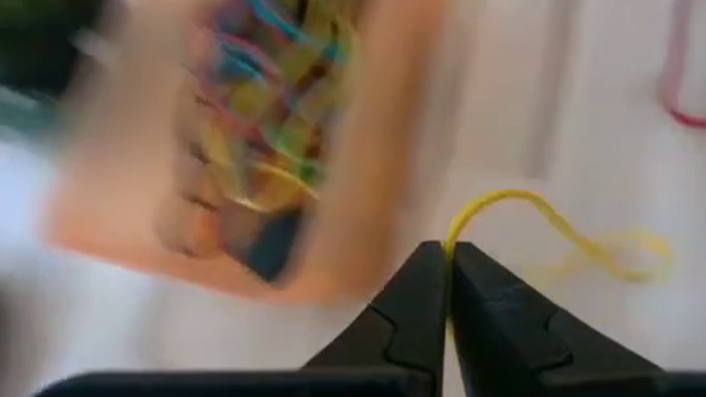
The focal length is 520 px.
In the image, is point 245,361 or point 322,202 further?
point 245,361

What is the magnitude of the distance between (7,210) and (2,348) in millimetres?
83

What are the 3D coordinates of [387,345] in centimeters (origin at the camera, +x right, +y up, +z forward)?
(0.4, -1.8, 6.4)

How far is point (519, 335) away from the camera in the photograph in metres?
0.066

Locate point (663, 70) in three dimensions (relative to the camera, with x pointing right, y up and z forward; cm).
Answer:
(12.1, 5.0, 18.7)

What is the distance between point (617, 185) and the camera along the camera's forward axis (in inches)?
7.22

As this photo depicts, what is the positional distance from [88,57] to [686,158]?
1.006 feet

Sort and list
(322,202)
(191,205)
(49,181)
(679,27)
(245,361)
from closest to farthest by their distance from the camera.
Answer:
(322,202), (679,27), (245,361), (191,205), (49,181)

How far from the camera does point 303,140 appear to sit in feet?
0.674

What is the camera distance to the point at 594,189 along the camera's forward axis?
0.612ft

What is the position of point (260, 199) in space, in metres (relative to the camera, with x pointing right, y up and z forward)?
(-0.037, 0.000, 0.213)

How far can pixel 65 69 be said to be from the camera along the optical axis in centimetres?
29.8

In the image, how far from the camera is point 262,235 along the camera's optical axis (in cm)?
18.5

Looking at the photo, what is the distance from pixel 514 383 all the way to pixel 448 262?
32 mm

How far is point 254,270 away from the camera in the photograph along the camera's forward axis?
182 mm

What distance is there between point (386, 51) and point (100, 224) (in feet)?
0.467

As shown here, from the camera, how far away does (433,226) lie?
0.690 feet

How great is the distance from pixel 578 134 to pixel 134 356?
0.225m

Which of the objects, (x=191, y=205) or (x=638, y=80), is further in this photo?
(x=191, y=205)

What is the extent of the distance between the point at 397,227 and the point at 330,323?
4.8cm

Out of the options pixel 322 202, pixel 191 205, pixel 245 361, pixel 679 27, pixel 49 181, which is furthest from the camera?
pixel 49 181

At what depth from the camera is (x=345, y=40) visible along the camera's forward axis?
21.4cm
